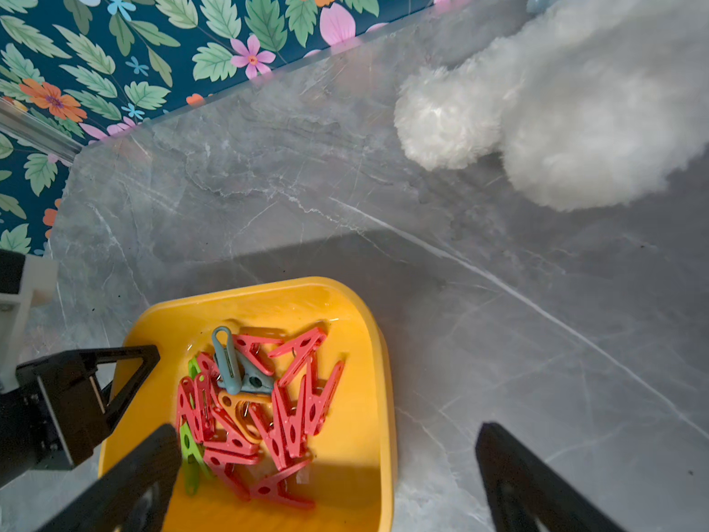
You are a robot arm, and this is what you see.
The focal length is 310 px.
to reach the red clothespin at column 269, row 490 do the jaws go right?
No.
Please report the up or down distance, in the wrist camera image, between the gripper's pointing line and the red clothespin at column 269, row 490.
Down: 16.0 cm.
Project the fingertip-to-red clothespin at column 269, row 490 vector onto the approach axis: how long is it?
7.5 cm.
